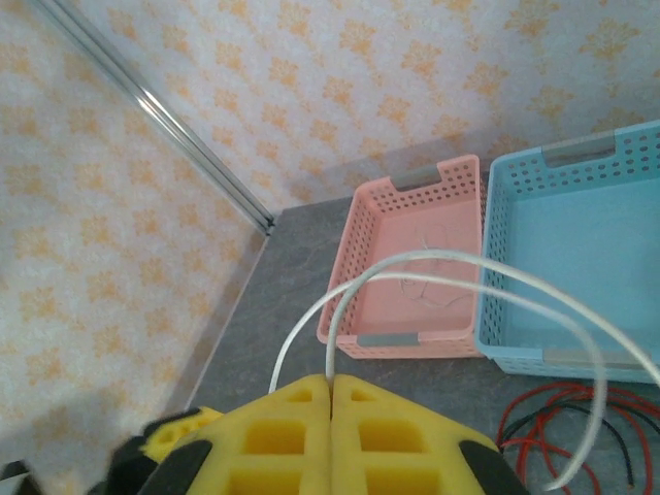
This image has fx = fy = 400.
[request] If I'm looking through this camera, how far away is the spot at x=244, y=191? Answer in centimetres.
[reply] 92.7cm
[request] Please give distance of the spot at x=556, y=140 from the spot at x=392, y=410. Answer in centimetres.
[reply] 64.0cm
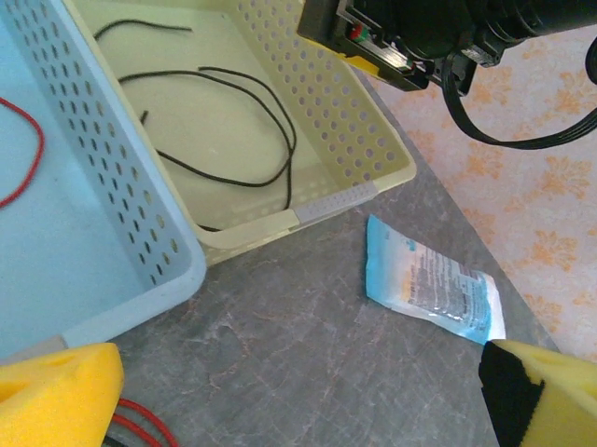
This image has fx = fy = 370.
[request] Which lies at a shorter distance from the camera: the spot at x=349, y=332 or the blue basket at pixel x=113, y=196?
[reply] the blue basket at pixel x=113, y=196
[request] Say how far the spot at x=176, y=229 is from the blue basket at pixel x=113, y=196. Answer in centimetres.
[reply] 7.6cm
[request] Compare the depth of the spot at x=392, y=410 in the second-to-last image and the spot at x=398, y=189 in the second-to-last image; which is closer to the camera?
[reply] the spot at x=392, y=410 in the second-to-last image
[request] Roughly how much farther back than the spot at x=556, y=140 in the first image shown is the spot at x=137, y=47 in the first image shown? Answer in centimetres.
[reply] 10.2cm
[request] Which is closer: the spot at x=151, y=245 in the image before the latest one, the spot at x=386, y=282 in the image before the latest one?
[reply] the spot at x=386, y=282 in the image before the latest one
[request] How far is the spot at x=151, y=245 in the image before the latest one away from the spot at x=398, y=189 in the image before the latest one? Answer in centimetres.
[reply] 47.4cm
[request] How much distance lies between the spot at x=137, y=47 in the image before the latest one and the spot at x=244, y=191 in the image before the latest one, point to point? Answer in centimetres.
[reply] 34.7cm
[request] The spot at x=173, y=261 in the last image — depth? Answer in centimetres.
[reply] 18.8cm
